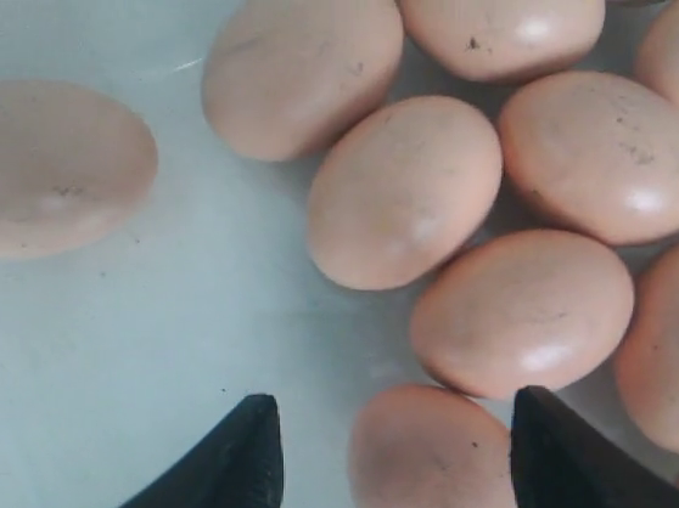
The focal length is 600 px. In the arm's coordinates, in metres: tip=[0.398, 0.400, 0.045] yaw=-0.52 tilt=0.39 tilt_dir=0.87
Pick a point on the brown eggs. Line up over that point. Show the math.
Brown eggs: pixel (437, 492)
Spot straight below the gripper: (384, 409)
Error right in the image: about 0.011 m
Error up in the image: about -0.015 m
Image right, in the arm's axes = (cos(yaw), sin(yaw)) = (cos(-0.52), sin(-0.52)) = (0.868, -0.497)
Image up, in the arm's axes = (-sin(yaw), cos(yaw)) = (0.497, 0.868)
Move = error right * image right + error up * image up = 0.011 * (0.868, -0.497) + (-0.015) * (0.497, 0.868) = (0.002, -0.018) m
New position = tip + move = (0.398, 0.400) + (0.002, -0.018) = (0.400, 0.382) m
Length of the move = sqrt(0.002^2 + (-0.018)^2) = 0.018 m
Lined up already (within 0.02 m)? 0.018 < 0.02, so yes
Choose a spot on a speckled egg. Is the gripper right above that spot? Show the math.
Speckled egg: pixel (604, 154)
Spot straight below the gripper: (384, 409)
Error right in the image: about 0.052 m
Error up in the image: about 0.063 m
Image right, in the arm's axes = (cos(yaw), sin(yaw)) = (cos(-0.52), sin(-0.52)) = (0.868, -0.497)
Image up, in the arm's axes = (-sin(yaw), cos(yaw)) = (0.497, 0.868)
Move = error right * image right + error up * image up = 0.052 * (0.868, -0.497) + 0.063 * (0.497, 0.868) = (0.076, 0.029) m
New position = tip + move = (0.398, 0.400) + (0.076, 0.029) = (0.474, 0.429) m
Length of the move = sqrt(0.076^2 + 0.029^2) = 0.081 m
Lined up (within 0.02 m)? 0.081 >= 0.02, so no
